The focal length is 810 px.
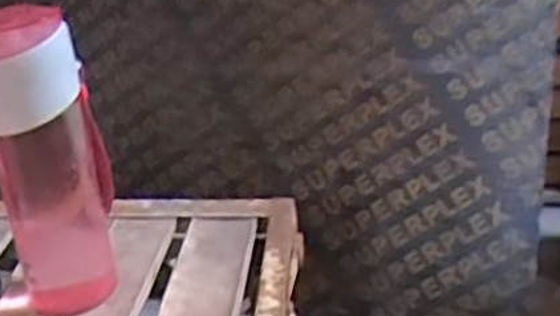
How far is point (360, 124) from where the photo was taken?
1.33 m

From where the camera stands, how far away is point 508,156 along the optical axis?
1283mm

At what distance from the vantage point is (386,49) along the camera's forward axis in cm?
132.9

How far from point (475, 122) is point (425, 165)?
0.10 metres

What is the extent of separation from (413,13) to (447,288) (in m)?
0.45

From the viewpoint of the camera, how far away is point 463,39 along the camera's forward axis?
4.388 feet

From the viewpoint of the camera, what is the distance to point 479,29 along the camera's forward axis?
53.35 inches

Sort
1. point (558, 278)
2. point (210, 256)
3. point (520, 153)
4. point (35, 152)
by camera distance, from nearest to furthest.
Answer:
point (35, 152) < point (210, 256) < point (520, 153) < point (558, 278)

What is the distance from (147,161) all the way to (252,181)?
0.594 feet

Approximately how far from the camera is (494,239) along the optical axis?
4.229 feet

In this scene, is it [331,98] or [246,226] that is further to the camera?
[331,98]

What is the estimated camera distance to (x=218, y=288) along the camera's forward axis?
2.082 feet

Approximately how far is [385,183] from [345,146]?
88 mm

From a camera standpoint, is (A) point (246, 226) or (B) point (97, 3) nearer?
(A) point (246, 226)

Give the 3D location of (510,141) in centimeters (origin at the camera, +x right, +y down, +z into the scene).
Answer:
(36.2, -2.6, 129.3)

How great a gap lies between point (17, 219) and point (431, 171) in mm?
859

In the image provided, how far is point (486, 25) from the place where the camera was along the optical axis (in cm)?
135.6

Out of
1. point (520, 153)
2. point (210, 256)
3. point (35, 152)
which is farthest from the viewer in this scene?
point (520, 153)

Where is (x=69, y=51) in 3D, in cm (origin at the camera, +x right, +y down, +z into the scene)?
(-14.4, -7.3, 54.2)

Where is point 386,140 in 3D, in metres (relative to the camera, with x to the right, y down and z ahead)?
(0.174, -0.030, 1.333)

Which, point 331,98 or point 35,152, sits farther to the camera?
point 331,98

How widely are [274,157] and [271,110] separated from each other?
0.250ft

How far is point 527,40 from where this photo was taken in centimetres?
134.4
